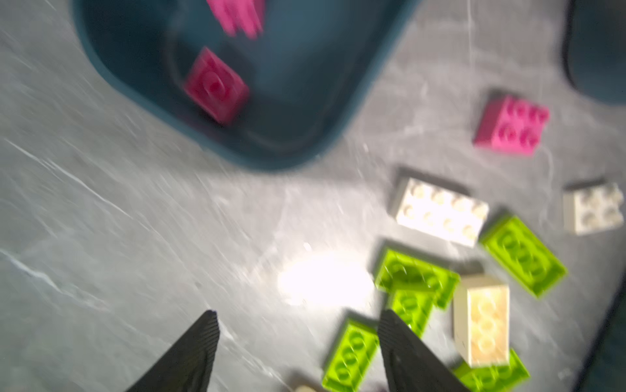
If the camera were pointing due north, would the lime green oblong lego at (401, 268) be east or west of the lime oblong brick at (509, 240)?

west

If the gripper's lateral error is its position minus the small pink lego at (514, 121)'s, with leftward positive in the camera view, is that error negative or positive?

positive

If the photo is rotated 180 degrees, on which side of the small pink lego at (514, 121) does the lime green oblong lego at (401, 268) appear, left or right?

right

